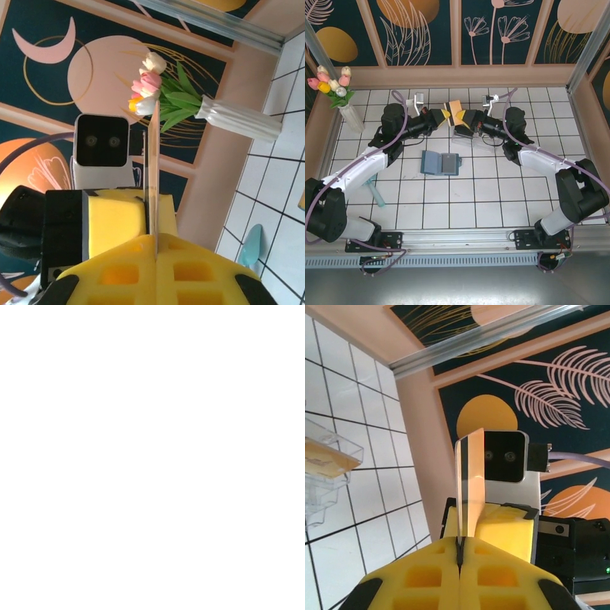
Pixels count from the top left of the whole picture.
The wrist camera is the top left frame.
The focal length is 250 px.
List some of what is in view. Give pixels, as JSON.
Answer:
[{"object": "card", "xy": [154, 171]}]

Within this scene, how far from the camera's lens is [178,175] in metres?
0.716

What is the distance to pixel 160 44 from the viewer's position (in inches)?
27.66

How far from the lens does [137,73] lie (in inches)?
27.63

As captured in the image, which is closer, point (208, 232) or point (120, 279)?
point (120, 279)

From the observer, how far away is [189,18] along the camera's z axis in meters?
0.687

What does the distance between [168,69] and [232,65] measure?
0.608ft

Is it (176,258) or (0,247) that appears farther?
(0,247)

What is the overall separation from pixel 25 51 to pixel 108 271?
30.04 inches

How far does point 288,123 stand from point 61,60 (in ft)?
1.939

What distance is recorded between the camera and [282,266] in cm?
41.3

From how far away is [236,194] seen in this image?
25.44 inches

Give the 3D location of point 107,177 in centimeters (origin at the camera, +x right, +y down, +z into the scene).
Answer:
(-3.7, 2.0, 20.3)

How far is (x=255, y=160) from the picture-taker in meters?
0.607

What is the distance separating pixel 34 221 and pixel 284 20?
0.691 meters

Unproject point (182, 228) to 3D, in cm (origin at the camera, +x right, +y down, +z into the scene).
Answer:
(8.7, 22.2, 72.6)

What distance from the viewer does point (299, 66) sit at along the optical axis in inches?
21.47

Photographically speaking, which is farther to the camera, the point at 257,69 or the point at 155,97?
the point at 257,69
